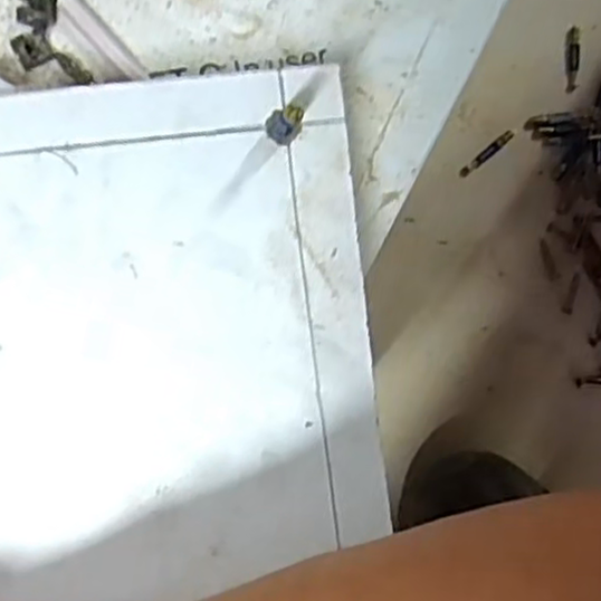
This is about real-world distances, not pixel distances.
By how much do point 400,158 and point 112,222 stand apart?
115mm

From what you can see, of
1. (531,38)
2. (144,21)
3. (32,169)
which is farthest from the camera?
(531,38)

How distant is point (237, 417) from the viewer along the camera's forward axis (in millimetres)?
282

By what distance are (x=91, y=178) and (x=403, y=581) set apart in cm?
16.0

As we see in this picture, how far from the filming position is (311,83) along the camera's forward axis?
0.907 feet

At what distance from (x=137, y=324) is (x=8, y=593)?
0.098m

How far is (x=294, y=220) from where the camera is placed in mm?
279

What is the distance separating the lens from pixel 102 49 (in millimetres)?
301

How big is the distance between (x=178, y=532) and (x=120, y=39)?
177 mm

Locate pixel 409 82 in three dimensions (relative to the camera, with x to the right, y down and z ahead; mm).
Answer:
(42, -84, 317)

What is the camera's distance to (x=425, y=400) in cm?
54.8

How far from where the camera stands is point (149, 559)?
0.281m

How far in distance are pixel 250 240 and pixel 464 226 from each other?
296mm

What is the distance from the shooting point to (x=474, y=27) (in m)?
0.317

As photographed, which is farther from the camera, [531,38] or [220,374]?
[531,38]

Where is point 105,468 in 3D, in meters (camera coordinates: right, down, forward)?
(-0.065, 0.056, 0.280)

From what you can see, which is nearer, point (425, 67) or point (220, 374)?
point (220, 374)

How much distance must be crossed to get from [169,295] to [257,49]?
10.3 cm

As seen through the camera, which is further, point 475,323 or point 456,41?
point 475,323

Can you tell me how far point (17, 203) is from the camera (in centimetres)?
26.9

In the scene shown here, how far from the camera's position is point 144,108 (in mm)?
272

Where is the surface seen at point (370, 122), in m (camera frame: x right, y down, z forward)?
(0.027, -0.069, 0.318)

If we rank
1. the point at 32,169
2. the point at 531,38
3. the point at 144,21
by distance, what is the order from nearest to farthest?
the point at 32,169 < the point at 144,21 < the point at 531,38
